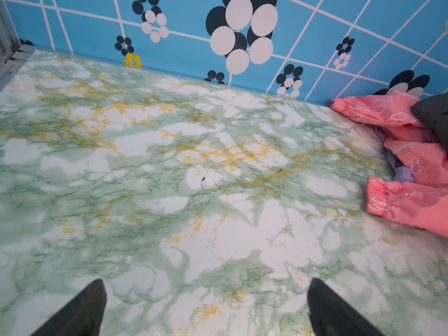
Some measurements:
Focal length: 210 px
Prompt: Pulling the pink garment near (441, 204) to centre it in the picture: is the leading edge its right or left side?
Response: Left.

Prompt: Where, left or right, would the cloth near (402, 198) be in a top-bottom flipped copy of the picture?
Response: Right.

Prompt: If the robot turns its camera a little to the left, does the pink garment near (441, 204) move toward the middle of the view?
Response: No.

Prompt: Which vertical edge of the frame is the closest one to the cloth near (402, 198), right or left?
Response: Right.

